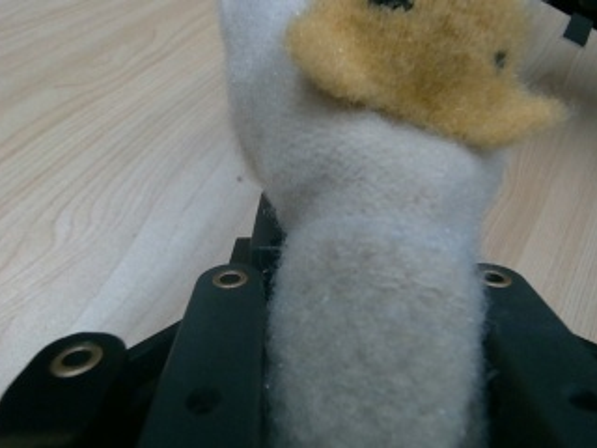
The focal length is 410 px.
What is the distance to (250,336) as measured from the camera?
6.6 centimetres

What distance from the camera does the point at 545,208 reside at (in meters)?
0.250

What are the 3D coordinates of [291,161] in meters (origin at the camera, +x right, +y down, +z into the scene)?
(-0.001, -0.012, 0.081)

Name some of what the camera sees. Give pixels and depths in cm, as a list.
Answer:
- plush toy [381,187]: 7.2 cm

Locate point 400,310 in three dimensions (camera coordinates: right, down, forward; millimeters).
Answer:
(16, 13, 62)

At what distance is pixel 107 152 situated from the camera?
0.728ft

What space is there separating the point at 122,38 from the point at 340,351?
275mm

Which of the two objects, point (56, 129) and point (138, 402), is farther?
point (56, 129)

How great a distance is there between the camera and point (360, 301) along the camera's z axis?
0.209ft

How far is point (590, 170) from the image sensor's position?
0.894 ft

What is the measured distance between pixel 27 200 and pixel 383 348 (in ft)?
0.672

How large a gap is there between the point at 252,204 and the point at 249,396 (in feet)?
0.557

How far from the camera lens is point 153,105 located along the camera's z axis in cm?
24.2

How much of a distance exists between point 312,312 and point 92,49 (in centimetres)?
26.3

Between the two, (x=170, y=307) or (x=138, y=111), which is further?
(x=138, y=111)

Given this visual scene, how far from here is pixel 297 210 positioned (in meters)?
0.081

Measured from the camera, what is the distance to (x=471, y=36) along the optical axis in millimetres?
74
